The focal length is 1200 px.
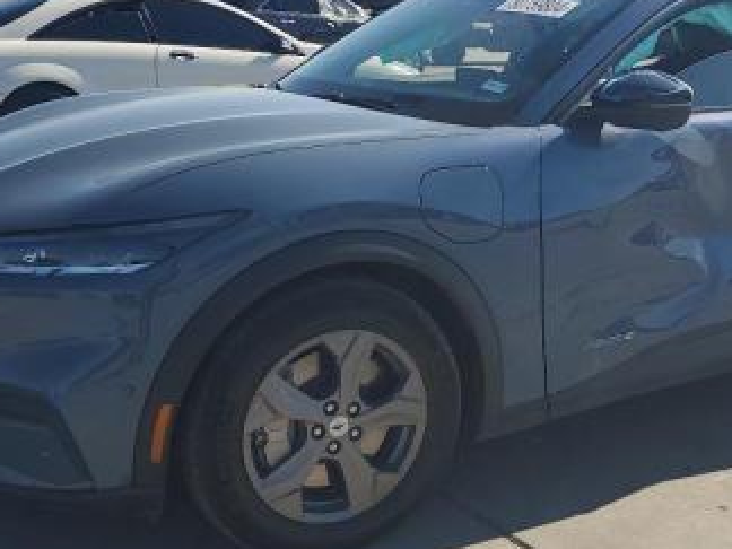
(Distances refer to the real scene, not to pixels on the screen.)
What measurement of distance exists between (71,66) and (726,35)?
5947 mm

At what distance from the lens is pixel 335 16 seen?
20.6m

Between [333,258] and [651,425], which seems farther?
[651,425]

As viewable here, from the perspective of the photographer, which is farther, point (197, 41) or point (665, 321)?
point (197, 41)

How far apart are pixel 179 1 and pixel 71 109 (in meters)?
5.85

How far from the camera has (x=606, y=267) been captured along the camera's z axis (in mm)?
3528

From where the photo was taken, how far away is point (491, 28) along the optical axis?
4.00 metres

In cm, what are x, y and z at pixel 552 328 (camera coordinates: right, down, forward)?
(54, 16, 346)

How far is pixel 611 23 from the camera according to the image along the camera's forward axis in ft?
12.1

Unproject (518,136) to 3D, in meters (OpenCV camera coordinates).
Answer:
(0.44, -0.40, 3.44)

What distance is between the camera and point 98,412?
293 centimetres

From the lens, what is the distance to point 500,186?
3.35 metres

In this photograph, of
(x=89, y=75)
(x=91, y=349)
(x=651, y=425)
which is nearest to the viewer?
(x=91, y=349)

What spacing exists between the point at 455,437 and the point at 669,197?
1013 mm

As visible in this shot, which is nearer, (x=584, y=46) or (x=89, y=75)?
(x=584, y=46)

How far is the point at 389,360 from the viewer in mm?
3257

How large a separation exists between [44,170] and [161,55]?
20.3ft

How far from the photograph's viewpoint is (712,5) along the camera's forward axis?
12.9 ft

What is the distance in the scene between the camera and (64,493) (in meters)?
3.00

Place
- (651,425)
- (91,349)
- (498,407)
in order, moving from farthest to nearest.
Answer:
(651,425) > (498,407) > (91,349)

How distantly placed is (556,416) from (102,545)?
1337mm

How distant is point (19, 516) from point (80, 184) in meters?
1.03

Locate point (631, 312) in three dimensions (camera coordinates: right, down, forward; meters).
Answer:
(0.81, 0.12, 3.61)
